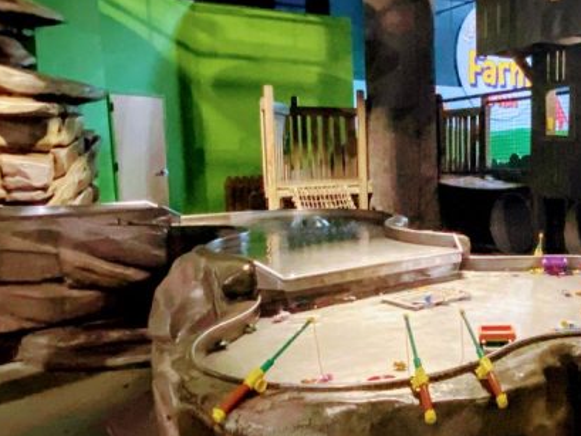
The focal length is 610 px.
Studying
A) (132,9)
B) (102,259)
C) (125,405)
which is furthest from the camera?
(132,9)

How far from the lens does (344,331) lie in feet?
10.5

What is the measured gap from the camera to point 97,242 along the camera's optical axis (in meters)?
6.05

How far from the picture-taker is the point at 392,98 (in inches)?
266

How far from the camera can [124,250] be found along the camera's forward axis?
20.0 ft

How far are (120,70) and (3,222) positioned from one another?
4.73 meters

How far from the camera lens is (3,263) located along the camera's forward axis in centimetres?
597

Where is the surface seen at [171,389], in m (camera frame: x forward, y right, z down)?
(2.79, -0.50, 0.75)

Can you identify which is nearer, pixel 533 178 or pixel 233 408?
pixel 233 408

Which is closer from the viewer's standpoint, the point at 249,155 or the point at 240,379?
the point at 240,379

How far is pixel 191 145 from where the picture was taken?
38.6 ft

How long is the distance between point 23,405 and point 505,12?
7515 millimetres

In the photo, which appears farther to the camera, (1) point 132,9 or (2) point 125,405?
(1) point 132,9

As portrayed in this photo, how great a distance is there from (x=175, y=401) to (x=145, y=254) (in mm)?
3531

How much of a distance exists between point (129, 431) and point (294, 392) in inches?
89.8

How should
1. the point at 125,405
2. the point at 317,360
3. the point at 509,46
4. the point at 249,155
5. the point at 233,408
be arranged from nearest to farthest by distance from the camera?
the point at 233,408 < the point at 317,360 < the point at 125,405 < the point at 509,46 < the point at 249,155

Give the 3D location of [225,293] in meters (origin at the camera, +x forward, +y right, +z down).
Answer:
(3.53, -0.34, 0.42)

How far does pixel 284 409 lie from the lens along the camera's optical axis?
2.30 metres

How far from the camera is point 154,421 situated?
435cm

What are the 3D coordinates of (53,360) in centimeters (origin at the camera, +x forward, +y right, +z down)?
(598, -209, 128)

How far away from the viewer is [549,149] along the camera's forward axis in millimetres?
8441

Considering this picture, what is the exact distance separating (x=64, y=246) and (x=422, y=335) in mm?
4022

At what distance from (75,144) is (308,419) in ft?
21.5
